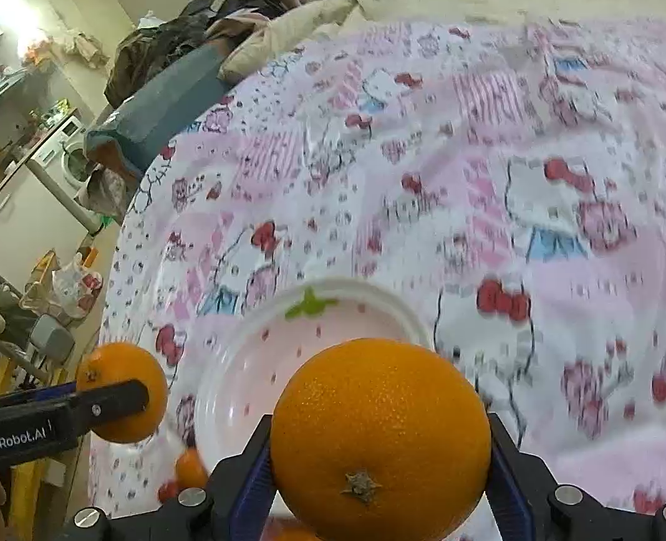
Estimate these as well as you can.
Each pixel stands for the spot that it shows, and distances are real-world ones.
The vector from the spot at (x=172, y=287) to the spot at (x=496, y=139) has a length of 403 millimetres.
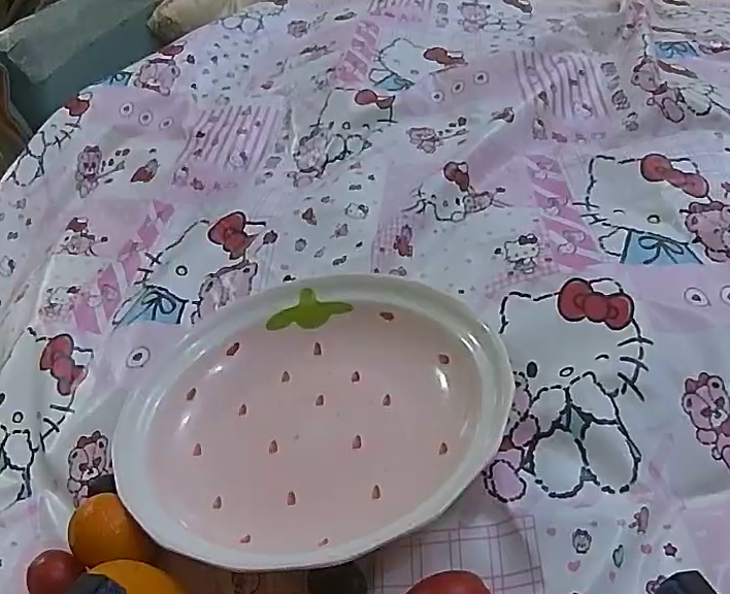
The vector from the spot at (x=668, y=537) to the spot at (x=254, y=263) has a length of 303 millimetres.
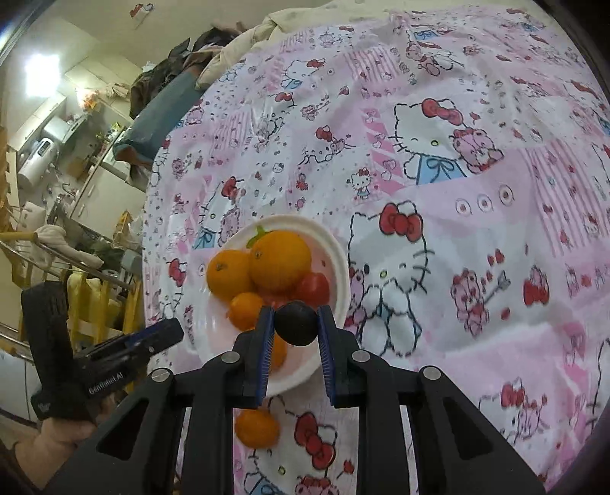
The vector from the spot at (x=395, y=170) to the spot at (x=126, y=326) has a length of 1659 millimetres.
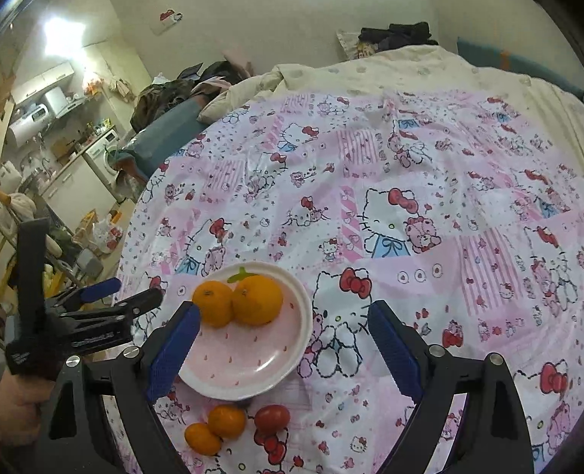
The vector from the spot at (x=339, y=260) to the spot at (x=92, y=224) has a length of 2175 millimetres.
